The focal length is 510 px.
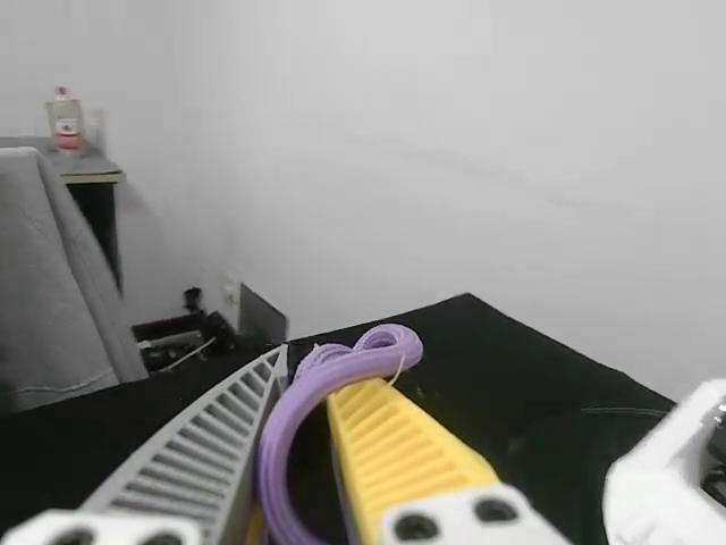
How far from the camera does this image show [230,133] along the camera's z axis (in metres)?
1.658

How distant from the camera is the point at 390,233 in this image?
114.0 cm

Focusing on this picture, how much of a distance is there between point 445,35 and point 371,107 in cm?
23.4

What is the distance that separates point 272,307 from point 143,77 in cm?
96.8

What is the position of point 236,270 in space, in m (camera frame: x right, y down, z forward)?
(-0.398, 0.016, 1.817)

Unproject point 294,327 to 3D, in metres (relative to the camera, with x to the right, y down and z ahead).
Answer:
(-0.165, 0.186, 1.556)

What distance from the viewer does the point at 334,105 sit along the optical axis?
1.215 metres

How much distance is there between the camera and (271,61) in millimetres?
1393

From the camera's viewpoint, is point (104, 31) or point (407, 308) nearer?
point (407, 308)

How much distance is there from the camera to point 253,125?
1535mm

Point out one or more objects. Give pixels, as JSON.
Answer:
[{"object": "strap", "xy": [285, 444]}]

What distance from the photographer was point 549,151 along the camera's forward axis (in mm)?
803

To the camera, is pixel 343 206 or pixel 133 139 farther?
pixel 133 139

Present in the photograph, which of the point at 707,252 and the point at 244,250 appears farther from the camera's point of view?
the point at 244,250

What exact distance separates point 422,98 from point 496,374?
0.550m

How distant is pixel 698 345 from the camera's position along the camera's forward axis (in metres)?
0.677

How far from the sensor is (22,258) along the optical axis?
2.180ft

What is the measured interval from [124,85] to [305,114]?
3.014 feet
